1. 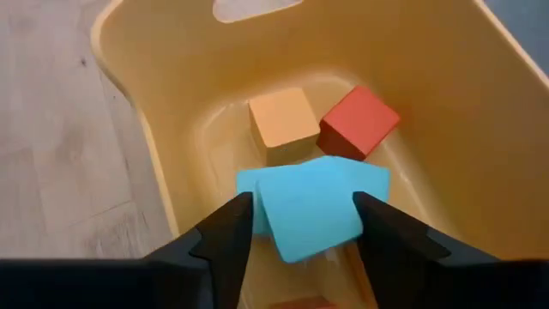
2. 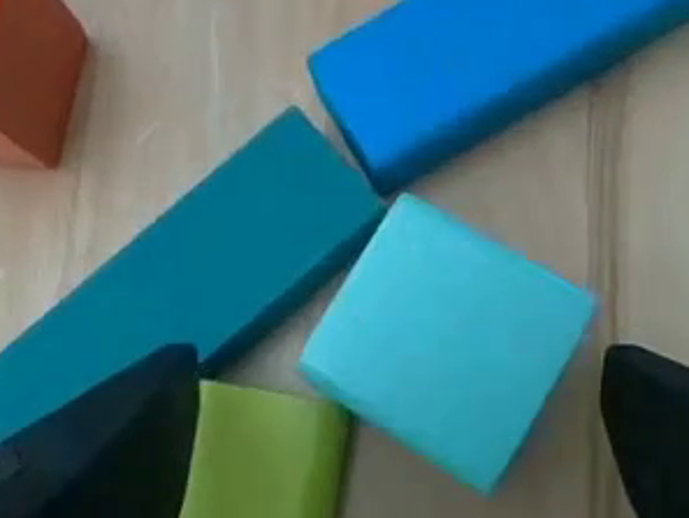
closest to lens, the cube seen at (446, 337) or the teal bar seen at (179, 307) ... cube
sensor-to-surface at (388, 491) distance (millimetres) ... 124
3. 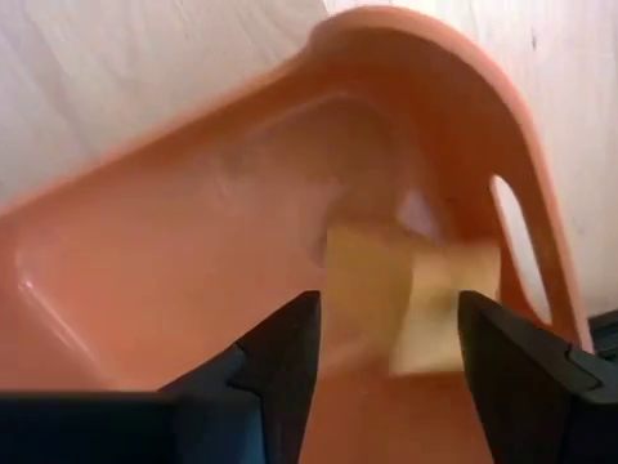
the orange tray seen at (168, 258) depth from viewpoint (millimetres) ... 184
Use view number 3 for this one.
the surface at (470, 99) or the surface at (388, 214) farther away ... surface at (388, 214)
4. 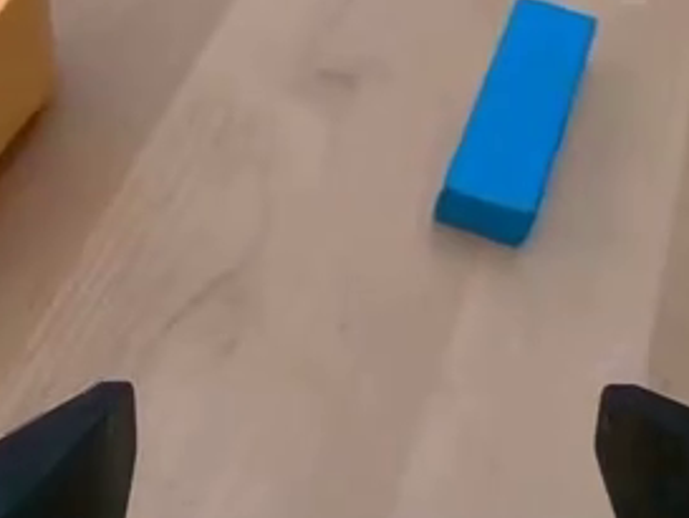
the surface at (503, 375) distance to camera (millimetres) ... 197
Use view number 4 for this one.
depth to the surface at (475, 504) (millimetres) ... 180
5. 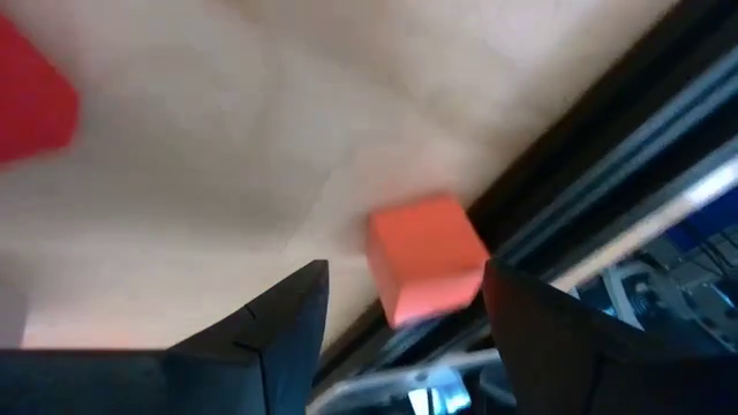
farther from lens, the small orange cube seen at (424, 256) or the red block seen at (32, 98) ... small orange cube
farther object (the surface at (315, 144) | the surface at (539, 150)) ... surface at (539, 150)
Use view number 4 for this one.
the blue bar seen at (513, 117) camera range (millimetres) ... 220
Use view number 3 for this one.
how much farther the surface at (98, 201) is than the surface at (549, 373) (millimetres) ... 115
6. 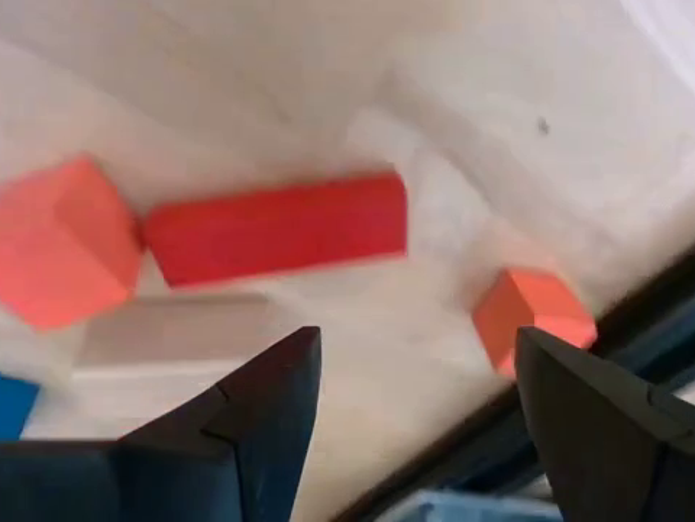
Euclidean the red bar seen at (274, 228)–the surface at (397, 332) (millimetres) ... 90
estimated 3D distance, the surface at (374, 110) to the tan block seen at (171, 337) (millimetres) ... 96
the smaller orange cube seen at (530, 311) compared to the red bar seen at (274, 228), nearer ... red bar
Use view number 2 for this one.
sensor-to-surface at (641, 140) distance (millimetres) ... 134
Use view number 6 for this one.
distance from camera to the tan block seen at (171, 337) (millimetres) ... 156
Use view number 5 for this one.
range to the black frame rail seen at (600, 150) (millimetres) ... 108
